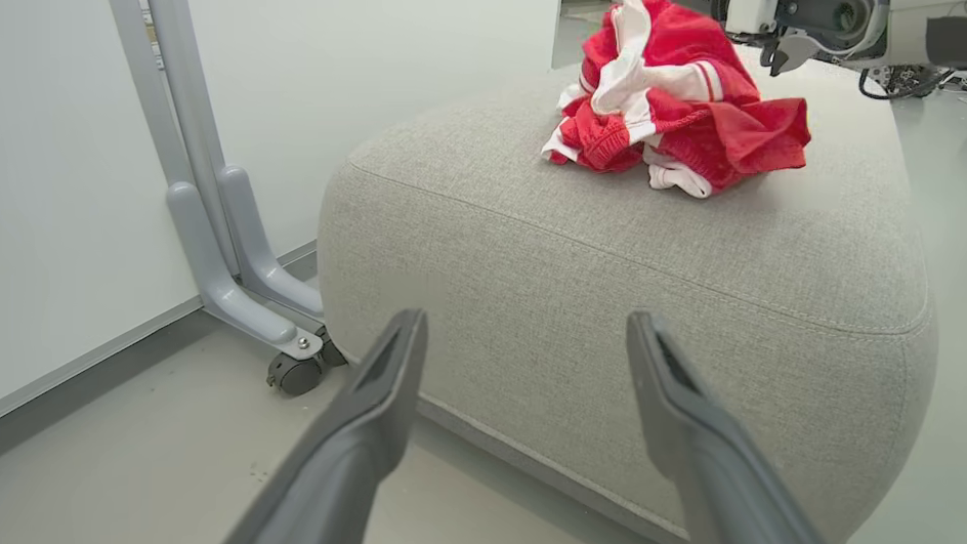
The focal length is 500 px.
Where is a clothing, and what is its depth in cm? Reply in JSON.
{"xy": [676, 101], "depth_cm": 38.7}
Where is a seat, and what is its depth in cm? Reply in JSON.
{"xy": [656, 285], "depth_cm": 35.6}
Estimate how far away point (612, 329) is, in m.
0.37
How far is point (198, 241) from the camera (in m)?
0.64
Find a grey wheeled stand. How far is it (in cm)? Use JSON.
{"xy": [214, 223], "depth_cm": 66.2}
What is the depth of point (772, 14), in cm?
35.3
